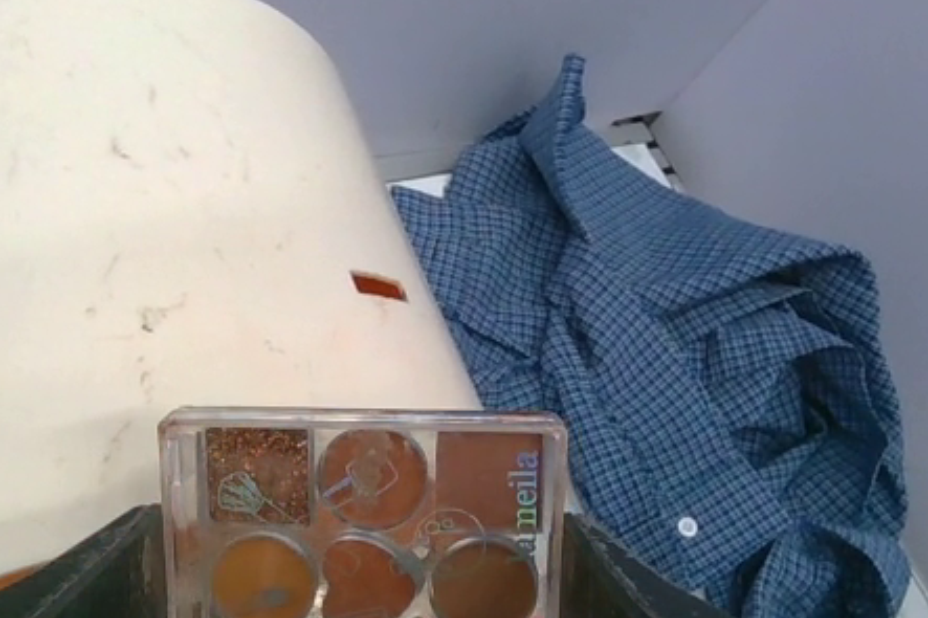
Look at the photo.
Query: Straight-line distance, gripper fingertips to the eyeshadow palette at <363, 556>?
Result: 1.2 centimeters.
